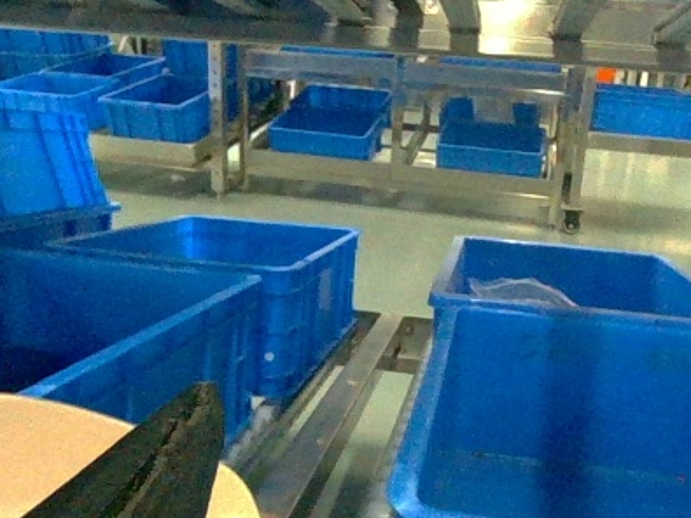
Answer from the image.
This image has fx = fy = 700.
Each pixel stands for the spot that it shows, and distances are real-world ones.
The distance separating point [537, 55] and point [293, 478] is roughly 691 mm.
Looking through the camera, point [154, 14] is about 1156 mm away.
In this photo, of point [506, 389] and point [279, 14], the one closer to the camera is point [506, 389].
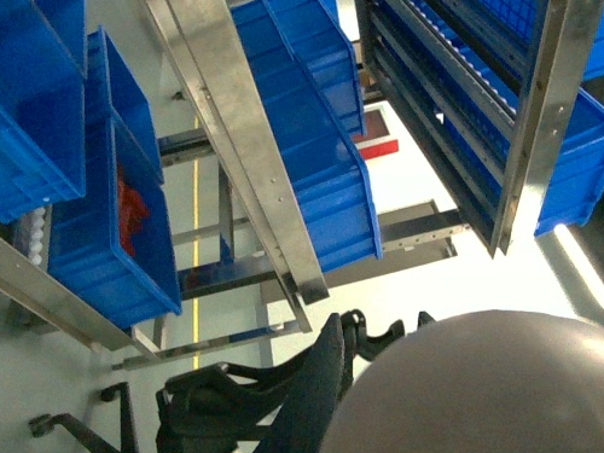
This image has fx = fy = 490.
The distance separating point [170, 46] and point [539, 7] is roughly 542 mm.
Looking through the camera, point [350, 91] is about 1466 mm away.
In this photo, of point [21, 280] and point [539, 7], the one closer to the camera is point [539, 7].
